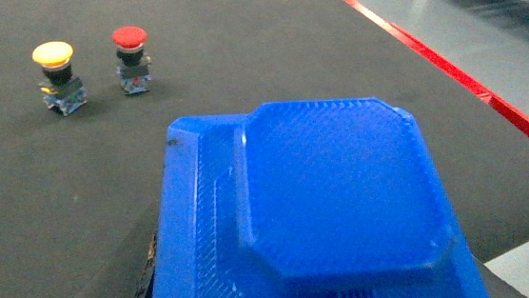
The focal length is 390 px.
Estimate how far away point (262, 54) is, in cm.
58.7
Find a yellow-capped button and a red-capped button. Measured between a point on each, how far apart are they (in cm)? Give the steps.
Yellow-capped button: pixel (51, 54), depth ≈ 39.9 cm
Red-capped button: pixel (129, 37), depth ≈ 43.7 cm
Difference in the image plane ≈ 7.4 cm
Depth difference = 43.7 − 39.9 = 3.8 cm
Straight-line distance = √(difference in the image plane² + depth difference²) = √(7.4² + 3.8²) = 8.3 cm
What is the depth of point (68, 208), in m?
0.347
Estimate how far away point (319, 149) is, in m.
0.066
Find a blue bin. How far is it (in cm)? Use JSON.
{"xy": [320, 209], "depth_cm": 6.2}
